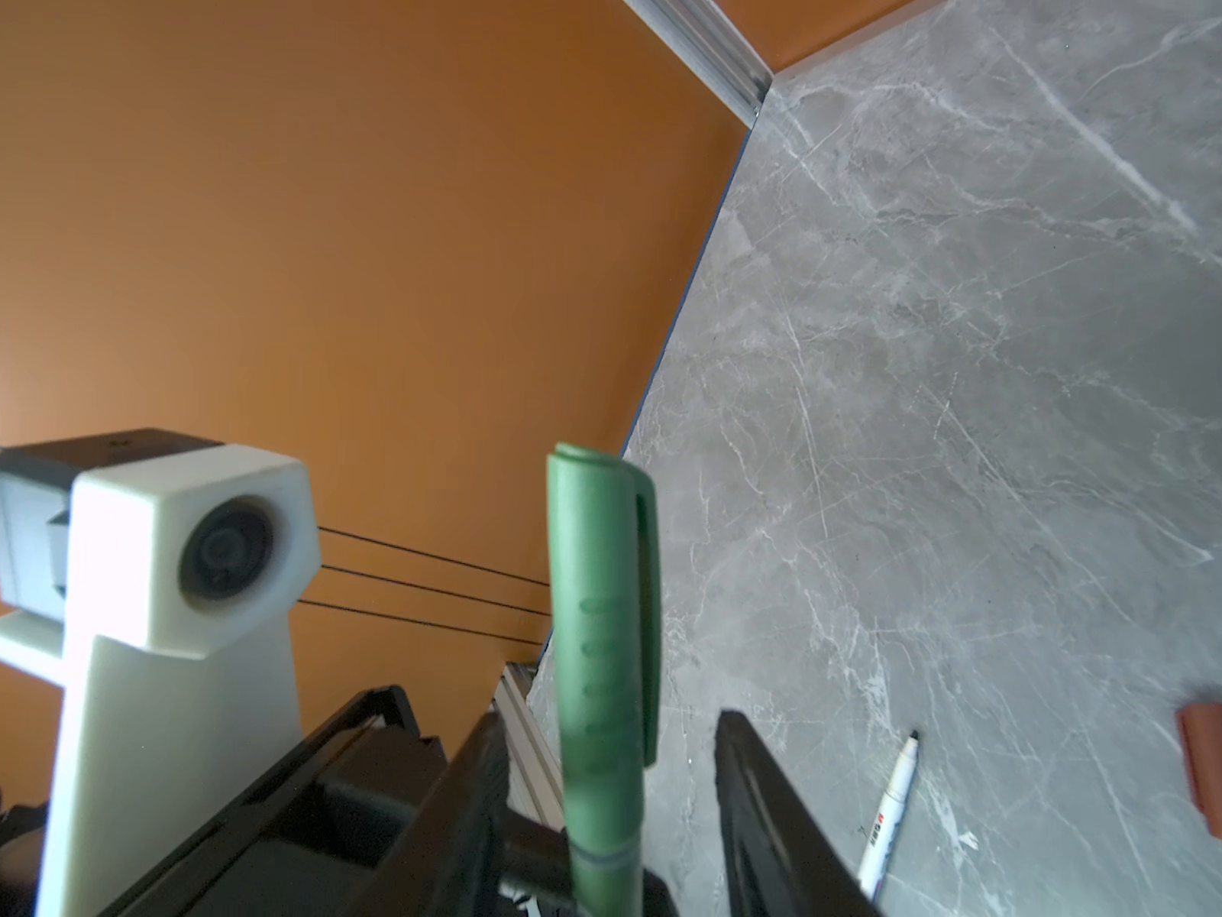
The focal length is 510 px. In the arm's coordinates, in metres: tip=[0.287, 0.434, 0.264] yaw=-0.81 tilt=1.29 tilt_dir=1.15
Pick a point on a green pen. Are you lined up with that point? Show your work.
Green pen: pixel (601, 841)
Spot straight below the gripper: (1074, 791)
Error right in the picture ~ 0.010 m, after correcting for the viewing angle (in raw pixels, the point is left of the landing spot)
Error up in the picture ~ -0.015 m
Picture right, in the arm's axes = (cos(yaw), sin(yaw)) = (cos(-0.81), sin(-0.81)) = (0.689, -0.724)
Picture up, in the arm's axes = (-sin(yaw), cos(yaw)) = (0.724, 0.689)
Move = error right * picture right + error up * picture up = 0.010 * (0.689, -0.724) + (-0.015) * (0.724, 0.689) = (-0.004, -0.018) m
New position = tip + move = (0.287, 0.434) + (-0.004, -0.018) = (0.283, 0.416) m
Length of the move = sqrt((-0.004)**2 + (-0.018)**2) = 0.018 m
Lined up (within 0.02 m)? 0.018 < 0.02, so yes
